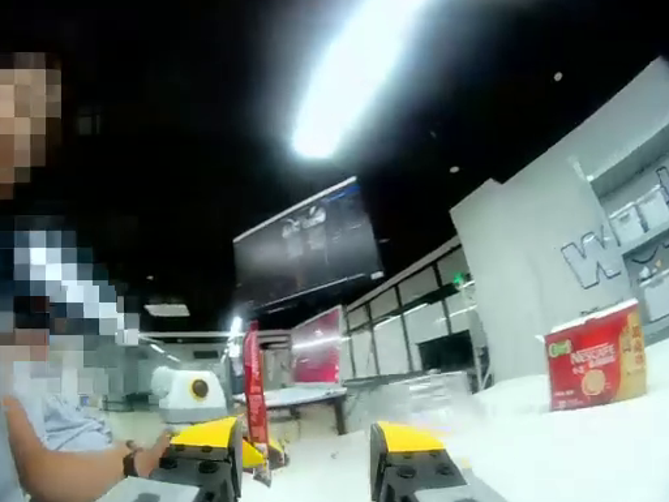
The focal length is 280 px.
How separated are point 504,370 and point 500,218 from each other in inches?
62.60

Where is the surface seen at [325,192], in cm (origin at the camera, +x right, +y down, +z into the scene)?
(-2.9, -20.2, 93.4)

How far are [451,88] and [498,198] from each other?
1.411 meters

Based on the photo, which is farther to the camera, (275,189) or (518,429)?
(275,189)

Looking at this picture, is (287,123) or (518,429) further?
(287,123)

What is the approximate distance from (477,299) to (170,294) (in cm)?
462.5

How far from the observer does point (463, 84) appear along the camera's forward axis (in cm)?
172.8

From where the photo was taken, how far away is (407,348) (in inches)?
175.56

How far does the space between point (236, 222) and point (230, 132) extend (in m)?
1.214

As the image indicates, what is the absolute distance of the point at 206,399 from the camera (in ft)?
0.849

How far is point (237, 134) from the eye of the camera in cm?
198.2

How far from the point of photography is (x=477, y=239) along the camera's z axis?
2804 mm

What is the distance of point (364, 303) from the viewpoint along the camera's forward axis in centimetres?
559.3

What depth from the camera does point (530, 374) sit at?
1996 millimetres

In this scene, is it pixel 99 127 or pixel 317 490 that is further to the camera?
pixel 99 127

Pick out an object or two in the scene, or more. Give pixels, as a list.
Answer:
- red box [596,355]

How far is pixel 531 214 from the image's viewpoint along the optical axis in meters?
2.318

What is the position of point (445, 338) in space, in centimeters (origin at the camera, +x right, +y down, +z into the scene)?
(156.8, 115.5, 348.3)
